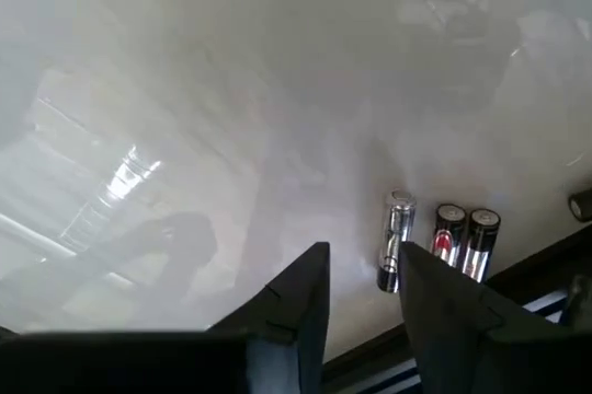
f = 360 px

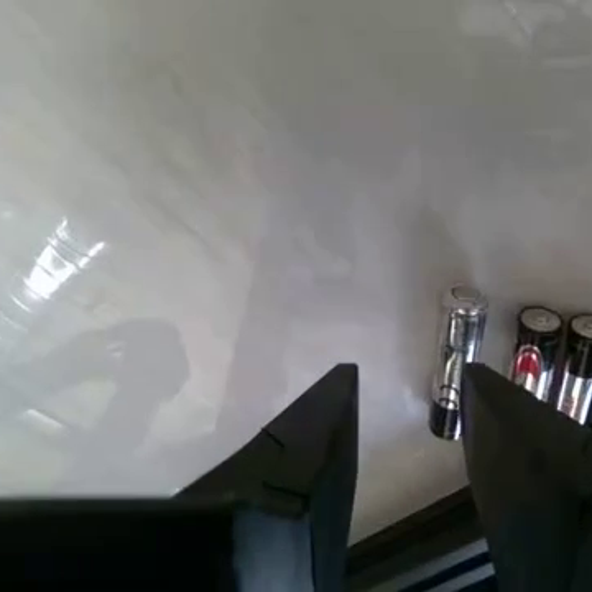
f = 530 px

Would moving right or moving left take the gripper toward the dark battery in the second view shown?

right

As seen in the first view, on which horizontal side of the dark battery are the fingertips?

left

